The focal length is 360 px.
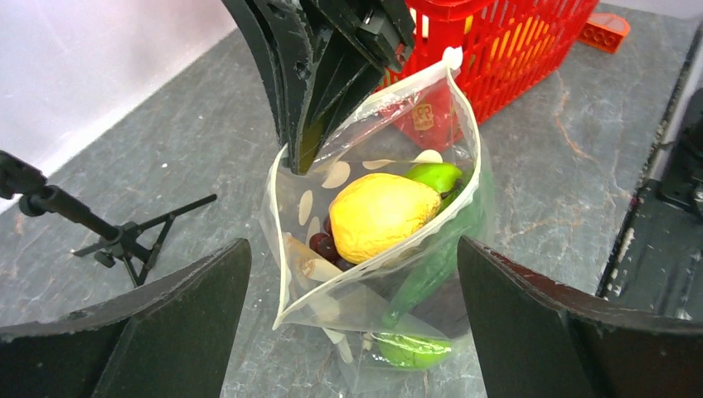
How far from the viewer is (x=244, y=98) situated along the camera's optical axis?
0.576 m

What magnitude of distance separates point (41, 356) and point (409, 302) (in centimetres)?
20.0

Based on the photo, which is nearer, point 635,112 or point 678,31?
point 635,112

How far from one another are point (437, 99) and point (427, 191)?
0.070 meters

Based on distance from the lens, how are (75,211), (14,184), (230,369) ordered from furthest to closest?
(230,369) → (75,211) → (14,184)

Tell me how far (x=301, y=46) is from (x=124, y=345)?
4.79 inches

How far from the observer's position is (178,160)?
521 millimetres

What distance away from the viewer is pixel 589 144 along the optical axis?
17.84 inches

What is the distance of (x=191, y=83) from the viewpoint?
0.613 metres

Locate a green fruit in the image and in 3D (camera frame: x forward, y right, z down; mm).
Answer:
[433, 176], at (304, 65, -20)

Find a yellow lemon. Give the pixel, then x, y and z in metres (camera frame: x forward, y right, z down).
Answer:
[382, 214], at (0.253, 0.018, 0.010)

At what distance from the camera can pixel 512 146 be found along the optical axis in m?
0.465

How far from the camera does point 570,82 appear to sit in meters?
0.513

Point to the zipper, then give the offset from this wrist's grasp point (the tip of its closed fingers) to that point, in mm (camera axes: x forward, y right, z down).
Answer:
(415,236), offset (44, 33, 1)

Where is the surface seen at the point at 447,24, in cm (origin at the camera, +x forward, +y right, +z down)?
(27.7, 7.0, -13.7)

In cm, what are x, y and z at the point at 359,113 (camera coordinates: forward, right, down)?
(24.6, 0.2, -6.0)

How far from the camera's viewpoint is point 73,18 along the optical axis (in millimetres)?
503

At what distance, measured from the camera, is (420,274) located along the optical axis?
0.706ft

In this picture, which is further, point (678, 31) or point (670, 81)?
point (678, 31)

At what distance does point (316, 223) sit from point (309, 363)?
6.27 inches
